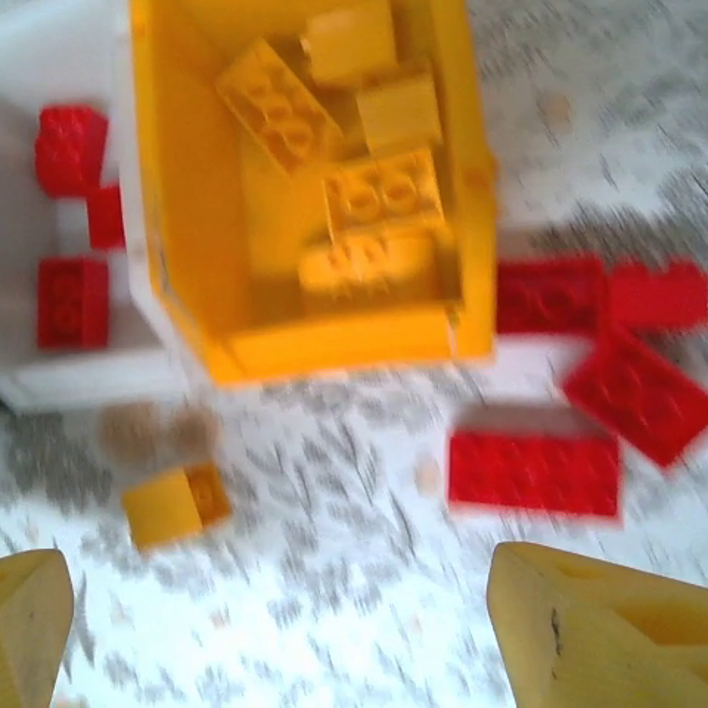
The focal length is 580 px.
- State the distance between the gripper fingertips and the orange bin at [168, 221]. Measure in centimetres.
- roughly 16.2 centimetres
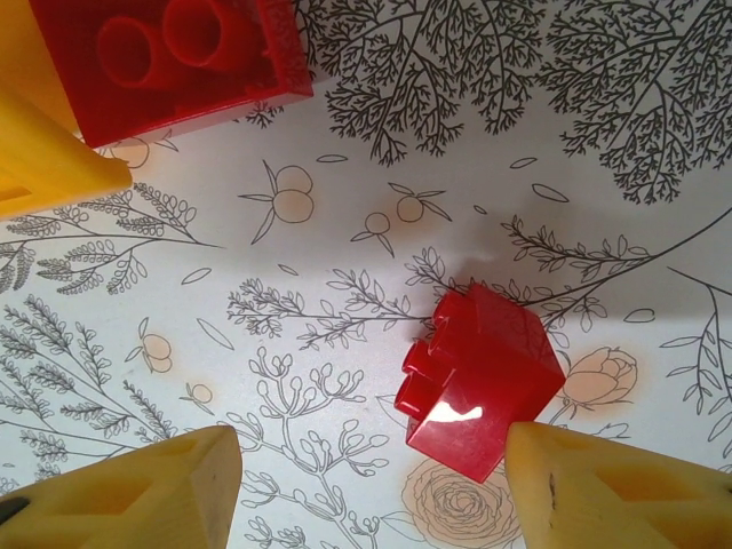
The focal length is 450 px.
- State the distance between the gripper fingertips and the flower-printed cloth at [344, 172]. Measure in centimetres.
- roughly 6.4 centimetres
